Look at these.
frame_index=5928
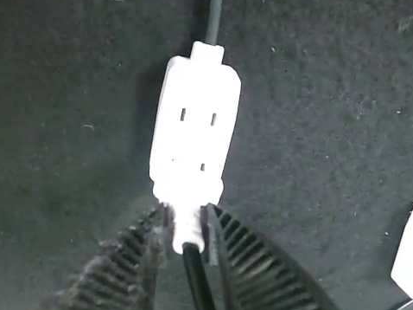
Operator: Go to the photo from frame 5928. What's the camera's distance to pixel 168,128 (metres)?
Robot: 0.144
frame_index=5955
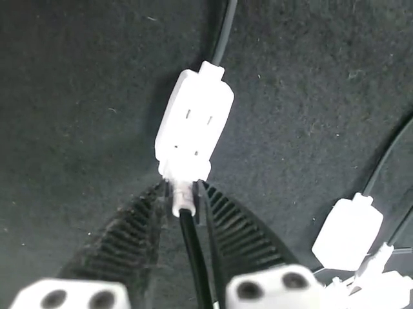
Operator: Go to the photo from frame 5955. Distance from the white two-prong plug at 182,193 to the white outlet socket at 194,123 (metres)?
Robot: 0.038
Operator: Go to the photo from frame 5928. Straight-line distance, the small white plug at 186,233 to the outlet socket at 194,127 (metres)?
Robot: 0.040
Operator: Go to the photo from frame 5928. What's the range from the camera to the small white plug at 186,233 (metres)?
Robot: 0.126
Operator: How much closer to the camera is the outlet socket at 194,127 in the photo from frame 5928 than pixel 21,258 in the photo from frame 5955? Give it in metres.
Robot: 0.054
